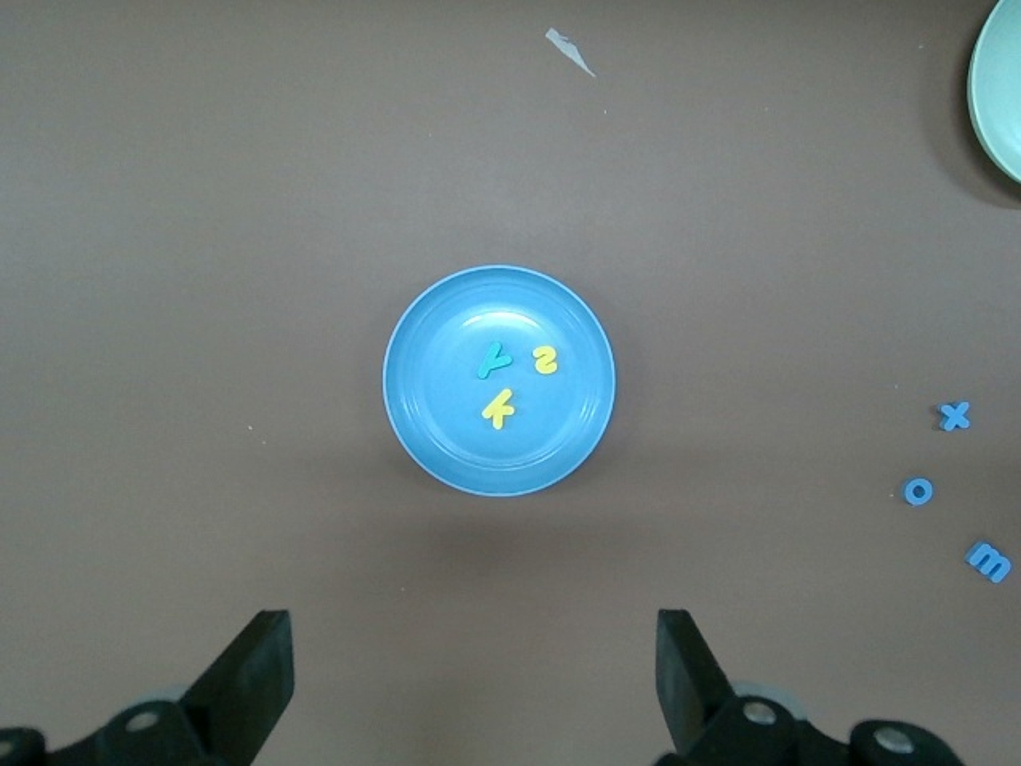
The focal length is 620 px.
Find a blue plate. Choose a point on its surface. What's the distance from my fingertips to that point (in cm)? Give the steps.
Where the fingertips would meet: pixel (476, 623), depth ≈ 16.4 cm
Blue plate: pixel (498, 366), depth ≈ 53.8 cm
Forward = object depth - fingertip depth = 53.8 - 16.4 = 37.4 cm
Right of the fingertips ≈ -0.4 cm
Down from the fingertips ≈ -8.3 cm
Straight-line distance = sqrt(forward^2 + right^2 + down^2) = sqrt(37.4^2 + (-0.4)^2 + (-8.3)^2) = 38.3 cm
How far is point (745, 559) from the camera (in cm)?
56.6
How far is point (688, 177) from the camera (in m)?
0.529
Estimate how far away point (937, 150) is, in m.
0.525
